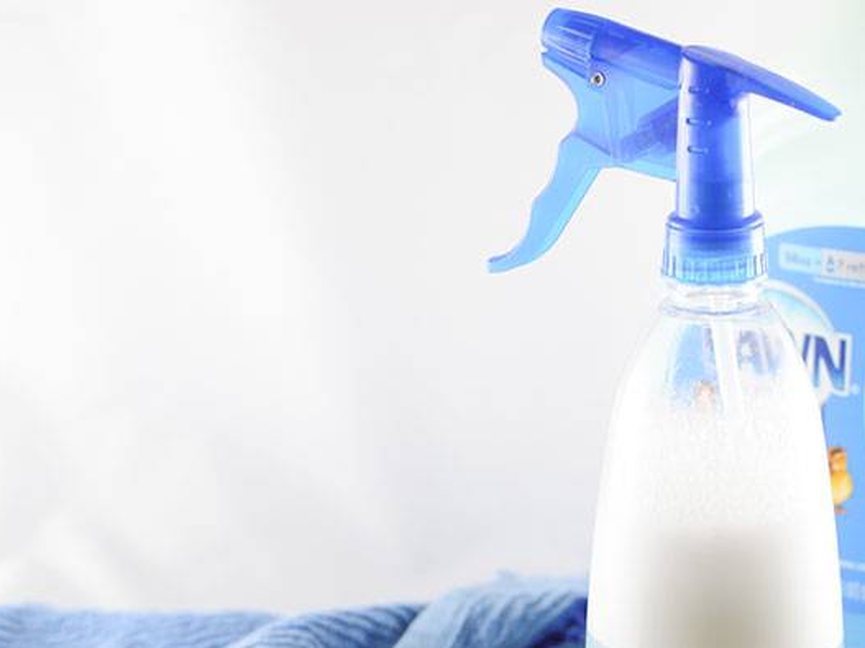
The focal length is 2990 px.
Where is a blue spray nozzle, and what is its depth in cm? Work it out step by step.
Position in the image: (647, 141)
Edges: (545, 20), (762, 269)
Size in the image = √((762 − 545)² + (269 − 20)²) = 330 px
Real size ≈ 9.4 cm
Depth = focal length × real size / size in the image = 2990 × 9.4 / 330 = 85.2 cm
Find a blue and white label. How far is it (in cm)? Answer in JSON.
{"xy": [836, 368], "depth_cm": 97.2}
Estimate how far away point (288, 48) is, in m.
1.093
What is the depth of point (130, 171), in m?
1.117
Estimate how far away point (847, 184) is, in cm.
96.1
